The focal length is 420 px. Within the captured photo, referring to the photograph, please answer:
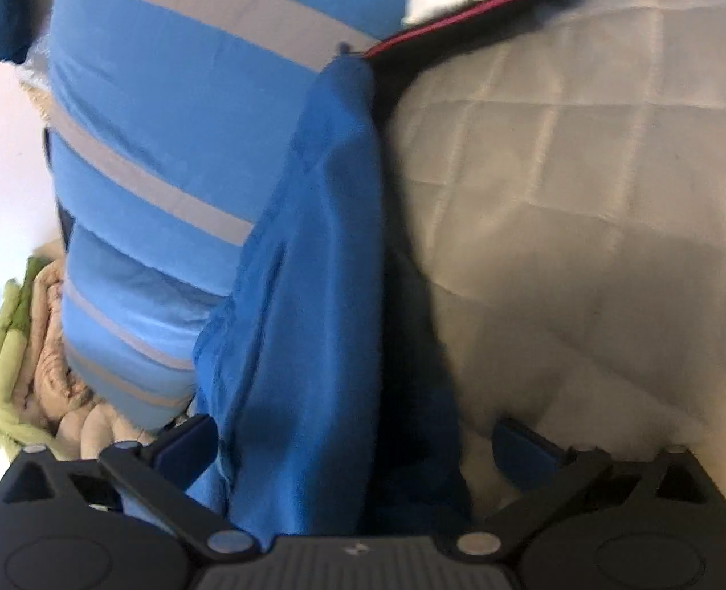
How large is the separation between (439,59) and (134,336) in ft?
2.078

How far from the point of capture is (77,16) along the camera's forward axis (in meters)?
0.230

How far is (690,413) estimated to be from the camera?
8.5cm

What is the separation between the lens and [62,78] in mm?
290

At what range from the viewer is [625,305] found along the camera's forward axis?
4.40 inches

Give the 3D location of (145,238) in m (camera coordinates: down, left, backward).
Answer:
(-0.070, 0.258, -0.453)

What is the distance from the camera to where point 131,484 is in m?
0.066

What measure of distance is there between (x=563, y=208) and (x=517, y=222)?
0.074ft

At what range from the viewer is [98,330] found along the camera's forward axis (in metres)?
0.662

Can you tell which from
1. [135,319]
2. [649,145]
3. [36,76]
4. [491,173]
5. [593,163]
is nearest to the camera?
[649,145]

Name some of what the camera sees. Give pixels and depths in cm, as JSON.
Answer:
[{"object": "bedcover", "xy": [612, 189], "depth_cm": 12.1}, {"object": "striped cushion", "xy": [156, 103], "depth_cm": 28.9}]

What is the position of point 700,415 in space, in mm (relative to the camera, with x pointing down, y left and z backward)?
(30, -90, -82)

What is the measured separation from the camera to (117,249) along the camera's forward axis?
0.529 m

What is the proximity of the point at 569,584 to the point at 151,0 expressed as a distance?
34.8cm

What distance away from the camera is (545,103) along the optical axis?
15.1cm

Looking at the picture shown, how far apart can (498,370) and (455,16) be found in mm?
163

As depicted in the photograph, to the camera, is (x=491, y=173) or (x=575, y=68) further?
(x=491, y=173)

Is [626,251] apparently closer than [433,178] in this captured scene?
Yes
